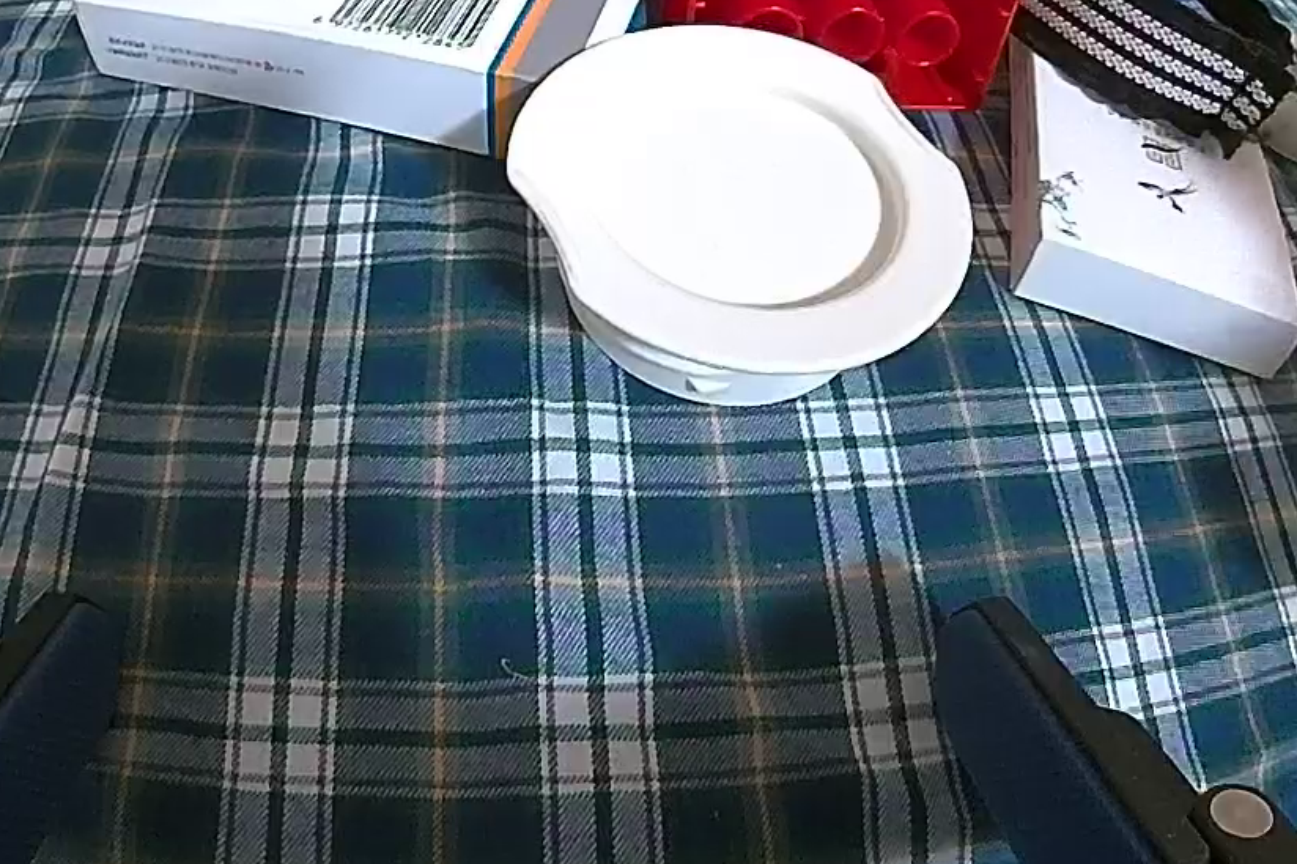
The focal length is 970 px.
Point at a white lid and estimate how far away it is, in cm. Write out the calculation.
Pixel: (735, 194)
Opposite edges: (515, 127), (964, 270)
Size in pixels = sqrt((964 - 515)**2 + (270 - 127)**2) = 471 px
True size ~ 6.6 cm
Distance = focal length * true size / size in pixels = 970 * 6.6 / 471 = 13.6 cm
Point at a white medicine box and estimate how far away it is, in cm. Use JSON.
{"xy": [1154, 236], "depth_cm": 13.7}
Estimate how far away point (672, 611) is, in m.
0.117
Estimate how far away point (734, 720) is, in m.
0.108
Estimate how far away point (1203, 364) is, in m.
0.140
